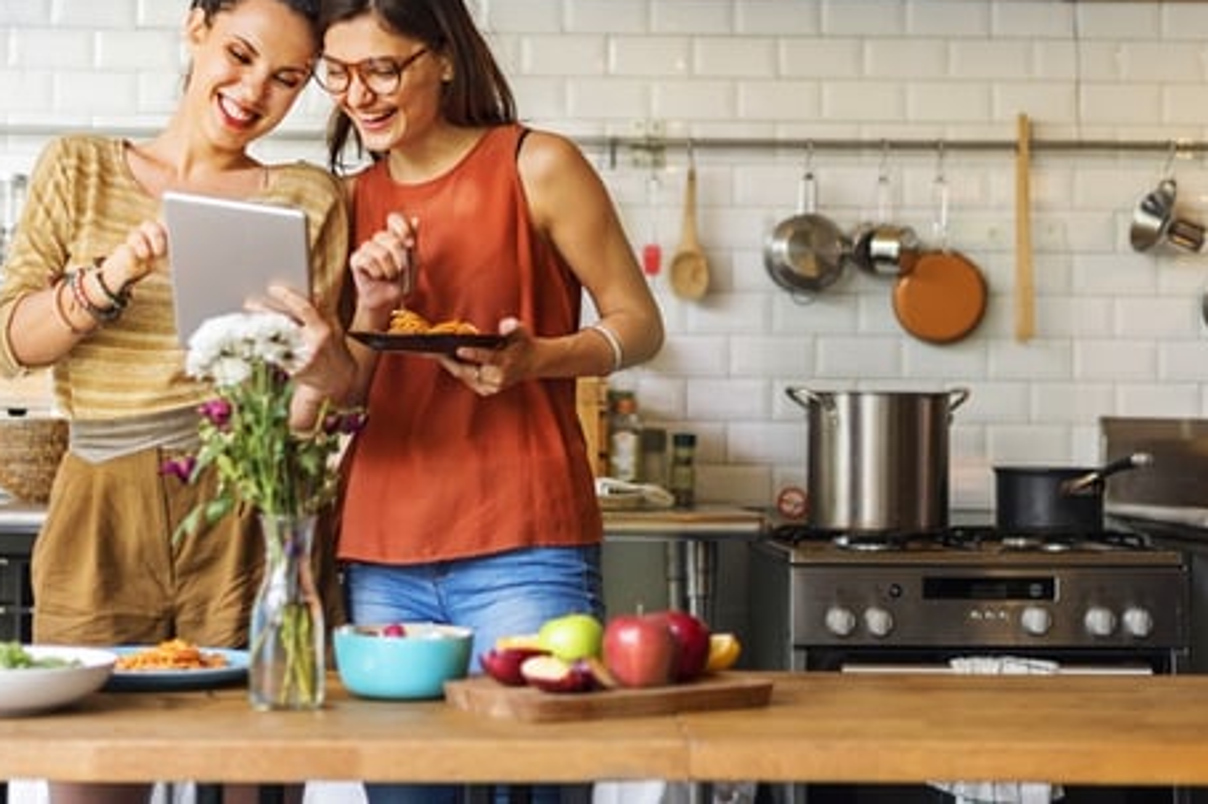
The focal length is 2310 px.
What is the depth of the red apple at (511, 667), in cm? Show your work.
Endpoints: (489, 650), (542, 655)
Real size ≈ 6.1 cm
Size in the image = √((542 - 489)² + (655 - 650)²) = 53 px
Distance = focal length × real size / size in the image = 2310 × 6.1 / 53 = 265.9 cm
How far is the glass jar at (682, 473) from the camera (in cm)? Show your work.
Endpoints: (683, 430), (681, 507)
Real size ≈ 19.1 cm
Size in the image = √((683 - 681)² + (507 - 430)²) = 77 px
Distance = focal length × real size / size in the image = 2310 × 19.1 / 77 = 573.0 cm
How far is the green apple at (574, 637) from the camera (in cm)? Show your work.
Endpoints: (537, 637), (602, 637)
Real size ≈ 7.4 cm
Size in the image = 602 - 537 = 65 px
Distance = focal length × real size / size in the image = 2310 × 7.4 / 65 = 263.0 cm
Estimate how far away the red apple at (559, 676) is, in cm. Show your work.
Endpoints: (520, 666), (598, 685)
Real size ≈ 9.0 cm
Size in the image = √((598 - 520)² + (685 - 666)²) = 80 px
Distance = focal length × real size / size in the image = 2310 × 9.0 / 80 = 259.9 cm
